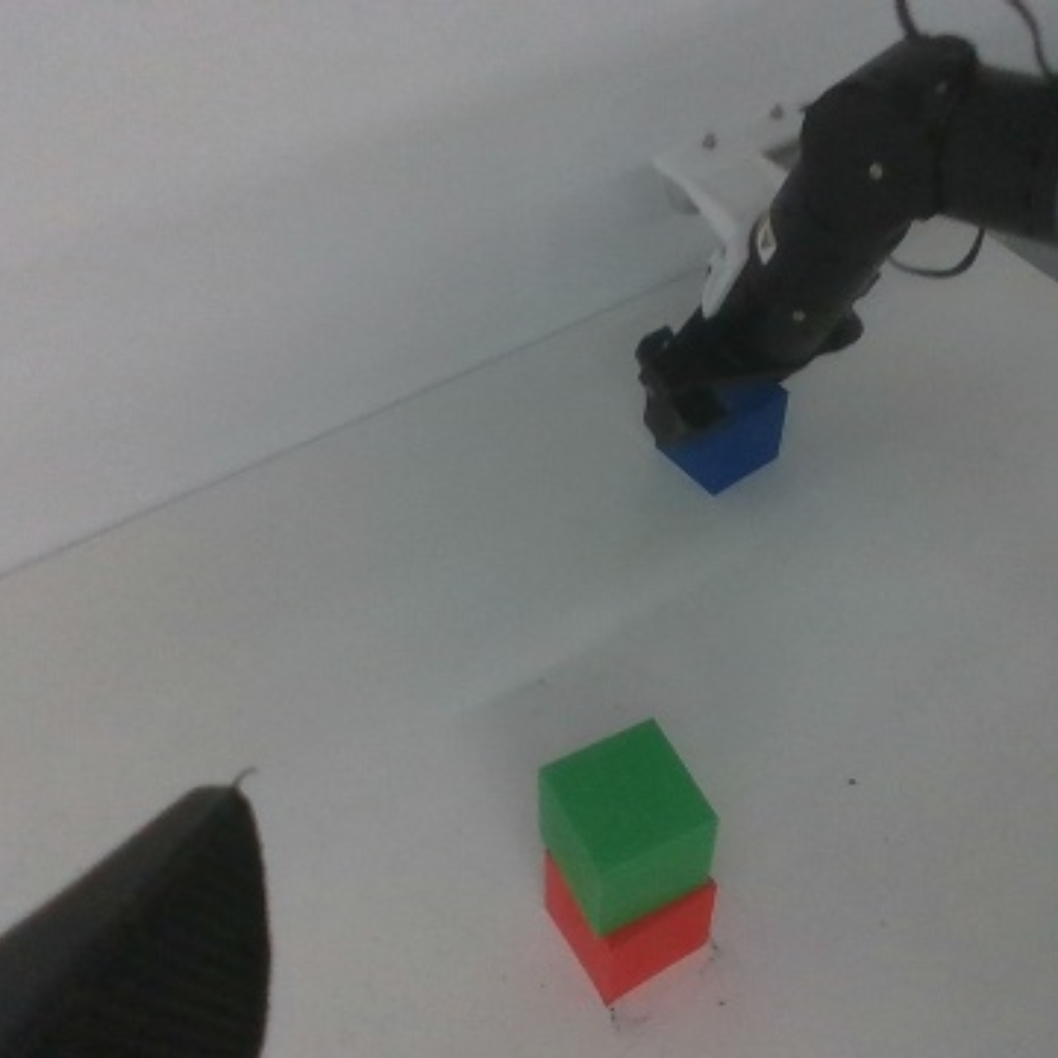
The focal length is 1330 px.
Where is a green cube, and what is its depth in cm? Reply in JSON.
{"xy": [630, 821], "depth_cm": 48.5}
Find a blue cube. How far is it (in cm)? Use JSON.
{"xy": [727, 454], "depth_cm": 72.6}
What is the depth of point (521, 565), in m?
0.717
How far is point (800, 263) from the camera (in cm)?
57.4
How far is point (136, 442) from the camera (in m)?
0.708
